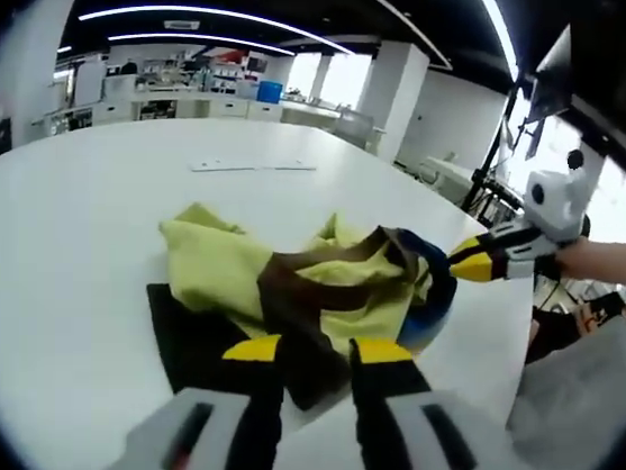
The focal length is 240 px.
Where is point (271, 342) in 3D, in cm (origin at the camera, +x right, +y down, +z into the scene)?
(-2.0, 5.1, 10.3)

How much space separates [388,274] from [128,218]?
314mm

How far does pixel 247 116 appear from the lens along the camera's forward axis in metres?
2.16

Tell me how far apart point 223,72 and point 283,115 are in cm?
435.1

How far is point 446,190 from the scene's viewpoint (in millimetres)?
2259

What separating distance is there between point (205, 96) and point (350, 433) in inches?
106.85

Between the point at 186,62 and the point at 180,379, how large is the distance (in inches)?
271.32

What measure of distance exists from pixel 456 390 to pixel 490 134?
4976 mm

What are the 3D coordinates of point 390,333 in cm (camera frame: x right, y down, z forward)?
(6.3, 8.0, 17.4)

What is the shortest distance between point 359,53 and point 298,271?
6.47 metres

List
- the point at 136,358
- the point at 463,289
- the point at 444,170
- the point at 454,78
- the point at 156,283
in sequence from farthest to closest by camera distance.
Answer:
the point at 454,78 → the point at 444,170 → the point at 463,289 → the point at 156,283 → the point at 136,358

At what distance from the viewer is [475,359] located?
19.5 centimetres

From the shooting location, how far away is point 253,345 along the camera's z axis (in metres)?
0.10

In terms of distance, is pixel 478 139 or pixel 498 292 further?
pixel 478 139

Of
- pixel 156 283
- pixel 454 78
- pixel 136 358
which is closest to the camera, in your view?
pixel 136 358

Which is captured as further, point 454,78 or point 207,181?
point 454,78

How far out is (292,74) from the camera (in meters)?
6.09

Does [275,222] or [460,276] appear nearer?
[460,276]

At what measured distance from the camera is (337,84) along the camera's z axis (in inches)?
204.99

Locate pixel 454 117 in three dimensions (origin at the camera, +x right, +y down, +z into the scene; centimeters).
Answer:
(286.4, -240.5, 374.0)

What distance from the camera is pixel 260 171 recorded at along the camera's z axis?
45.9 centimetres

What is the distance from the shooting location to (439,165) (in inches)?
82.30

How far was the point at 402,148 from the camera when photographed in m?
4.79
